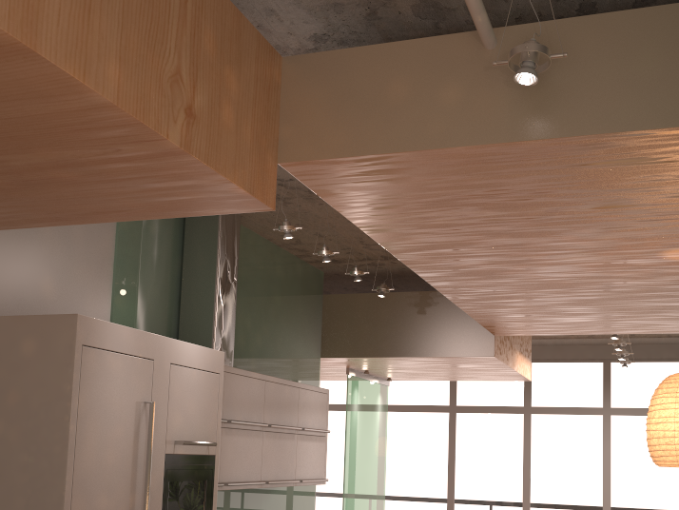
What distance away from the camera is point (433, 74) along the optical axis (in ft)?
9.64

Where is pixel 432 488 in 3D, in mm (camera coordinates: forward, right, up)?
(11175, 1266, -3183)

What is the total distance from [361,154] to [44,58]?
4.10 feet

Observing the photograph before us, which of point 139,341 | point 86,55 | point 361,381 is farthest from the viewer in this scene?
point 361,381

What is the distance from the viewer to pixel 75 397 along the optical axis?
10.7 feet

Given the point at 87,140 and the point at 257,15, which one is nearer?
the point at 87,140

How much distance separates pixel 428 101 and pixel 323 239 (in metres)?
3.61

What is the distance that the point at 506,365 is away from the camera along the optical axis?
7.51 meters

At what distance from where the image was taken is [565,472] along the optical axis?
10.6 meters

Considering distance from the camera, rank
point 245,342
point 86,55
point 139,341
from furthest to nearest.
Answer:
1. point 245,342
2. point 139,341
3. point 86,55

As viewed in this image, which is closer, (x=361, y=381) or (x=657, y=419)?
(x=657, y=419)

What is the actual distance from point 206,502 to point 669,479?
25.8 ft

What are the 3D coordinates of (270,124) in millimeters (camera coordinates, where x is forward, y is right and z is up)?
(3045, -241, 454)

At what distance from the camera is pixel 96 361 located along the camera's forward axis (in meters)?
3.39

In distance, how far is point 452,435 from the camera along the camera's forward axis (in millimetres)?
11242

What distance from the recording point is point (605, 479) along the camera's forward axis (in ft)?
34.2

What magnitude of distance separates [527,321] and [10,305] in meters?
3.65

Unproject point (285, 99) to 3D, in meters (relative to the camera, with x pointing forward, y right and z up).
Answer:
(3.13, -0.19, 0.55)

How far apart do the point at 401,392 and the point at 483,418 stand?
122 cm

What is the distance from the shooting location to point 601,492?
10388mm

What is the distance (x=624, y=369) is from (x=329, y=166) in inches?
339

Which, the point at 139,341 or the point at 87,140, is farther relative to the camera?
the point at 139,341

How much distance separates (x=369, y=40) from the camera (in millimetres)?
3456
